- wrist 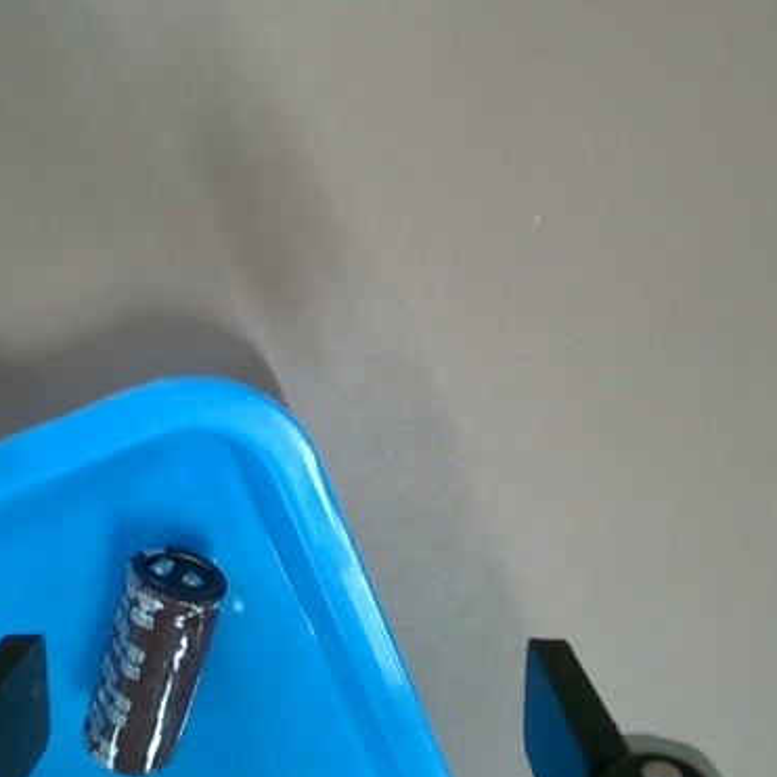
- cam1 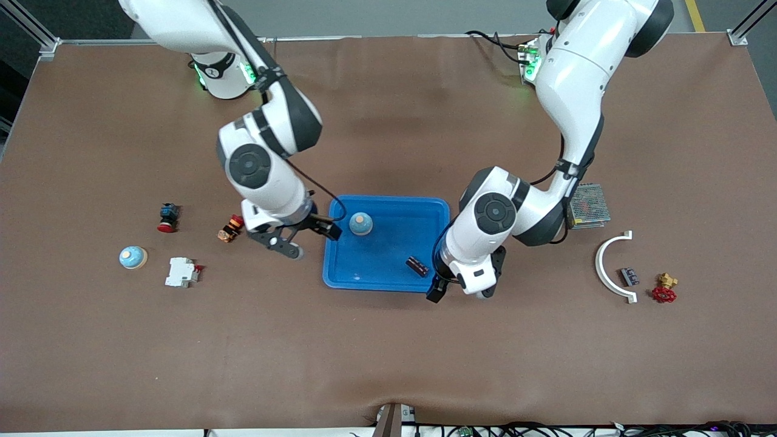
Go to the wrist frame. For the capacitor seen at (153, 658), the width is 2.8 centimeters.
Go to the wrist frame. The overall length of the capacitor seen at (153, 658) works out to 6.6 centimeters.
